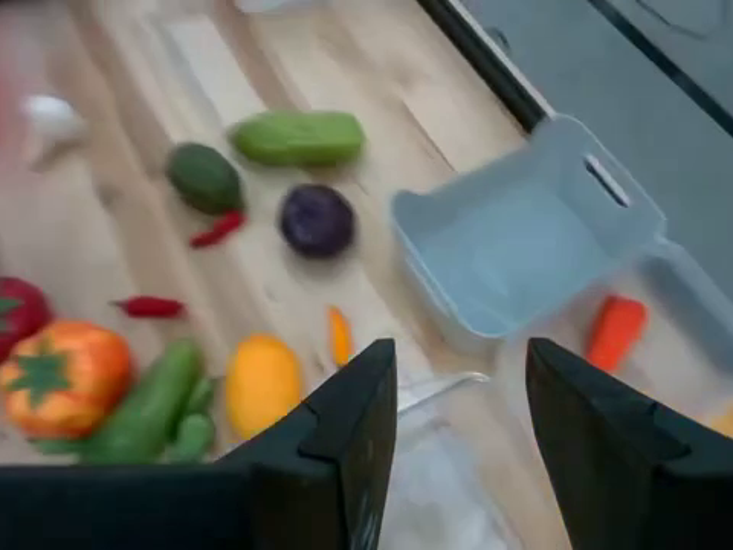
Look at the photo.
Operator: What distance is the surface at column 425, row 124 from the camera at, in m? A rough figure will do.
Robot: 0.51
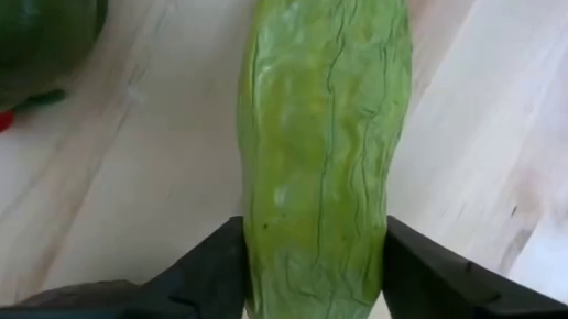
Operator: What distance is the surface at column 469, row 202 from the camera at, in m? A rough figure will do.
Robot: 0.15
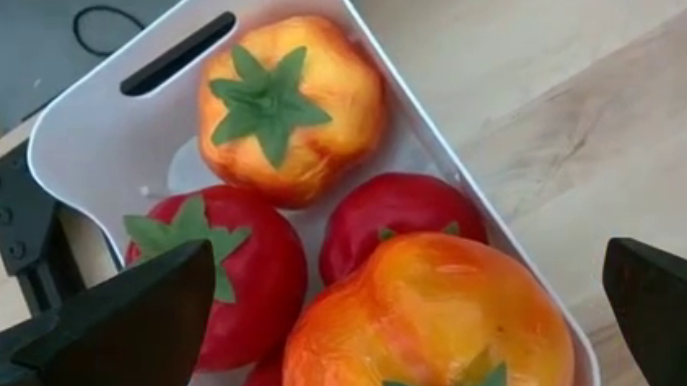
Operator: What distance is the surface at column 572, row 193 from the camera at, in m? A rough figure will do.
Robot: 0.23
